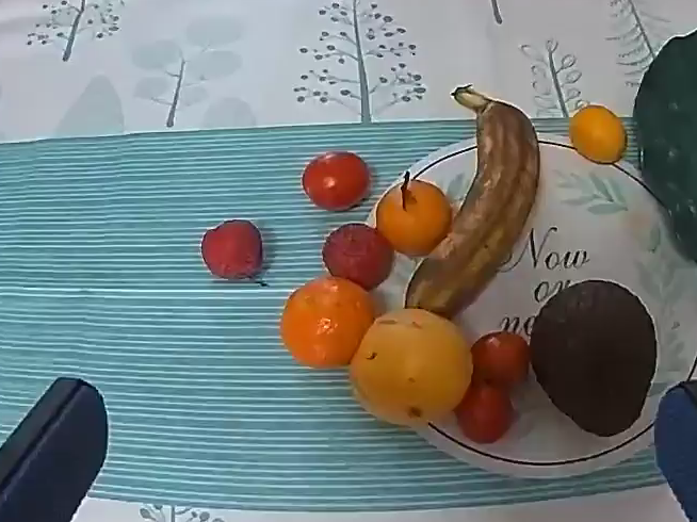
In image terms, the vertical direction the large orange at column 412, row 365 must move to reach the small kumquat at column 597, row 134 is up.
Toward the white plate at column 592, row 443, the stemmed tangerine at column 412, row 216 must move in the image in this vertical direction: down.
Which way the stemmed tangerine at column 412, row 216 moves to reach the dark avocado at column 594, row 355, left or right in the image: right.
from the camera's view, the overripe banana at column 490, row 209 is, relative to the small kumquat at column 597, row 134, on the left.
